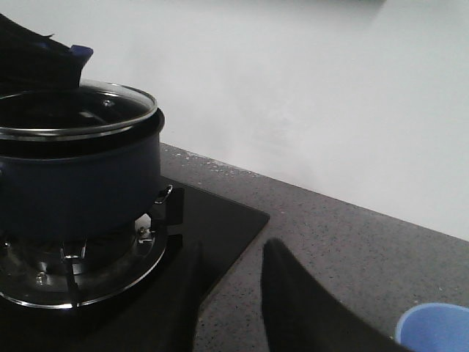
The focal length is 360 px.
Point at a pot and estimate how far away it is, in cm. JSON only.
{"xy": [80, 176], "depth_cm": 27.3}
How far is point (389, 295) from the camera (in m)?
0.374
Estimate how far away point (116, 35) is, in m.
0.602
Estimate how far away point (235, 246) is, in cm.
40.9
